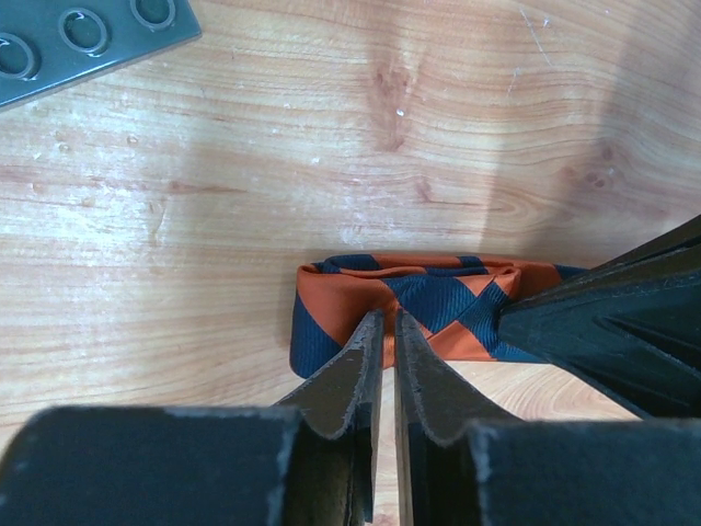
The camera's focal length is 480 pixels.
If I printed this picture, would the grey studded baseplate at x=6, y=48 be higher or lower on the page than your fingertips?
higher

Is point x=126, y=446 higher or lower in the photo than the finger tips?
lower

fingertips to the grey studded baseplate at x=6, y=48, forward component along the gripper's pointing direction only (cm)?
~2.2 centimeters

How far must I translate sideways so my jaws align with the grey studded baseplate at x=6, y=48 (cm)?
left: 8.4 centimeters

